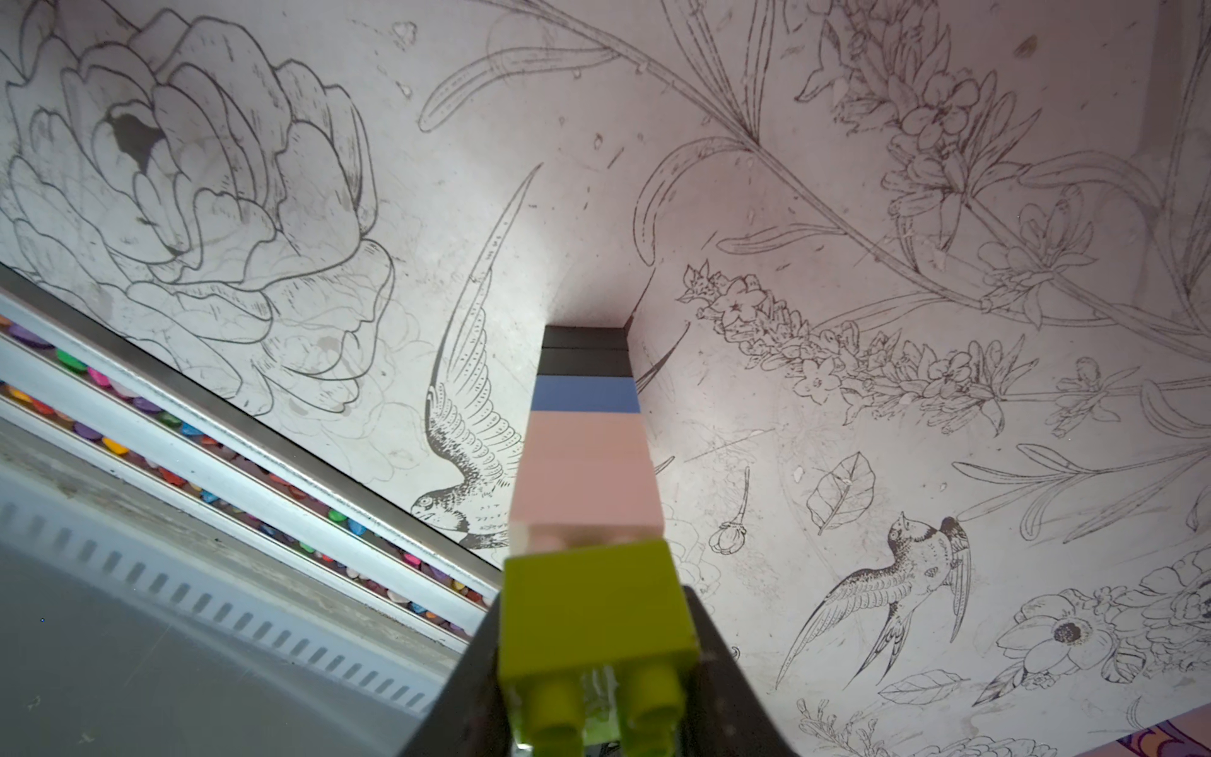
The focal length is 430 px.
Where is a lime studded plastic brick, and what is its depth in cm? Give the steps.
Pixel: (632, 648)
Edge pixels: (499, 648), (698, 648)
Size in the image = 698 - 499 = 199 px
True size ≈ 2.8 cm
Distance from the camera = focal length × true size / size in the image = 430 × 2.8 / 199 = 6.1 cm
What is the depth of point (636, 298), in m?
0.165
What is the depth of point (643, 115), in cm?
13.8
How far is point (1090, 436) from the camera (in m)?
0.201
